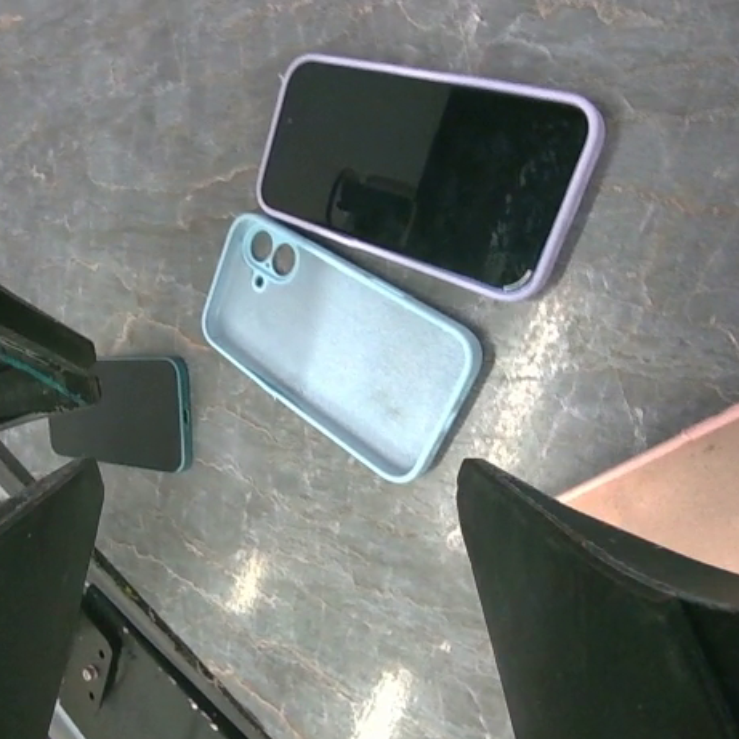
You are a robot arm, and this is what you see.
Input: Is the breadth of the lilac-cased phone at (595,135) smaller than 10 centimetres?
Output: yep
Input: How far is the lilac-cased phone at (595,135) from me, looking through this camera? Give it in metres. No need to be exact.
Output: 0.21 metres
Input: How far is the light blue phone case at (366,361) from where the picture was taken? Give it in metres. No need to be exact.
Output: 0.29 metres
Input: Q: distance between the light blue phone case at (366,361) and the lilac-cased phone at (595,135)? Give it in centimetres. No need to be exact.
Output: 13 centimetres
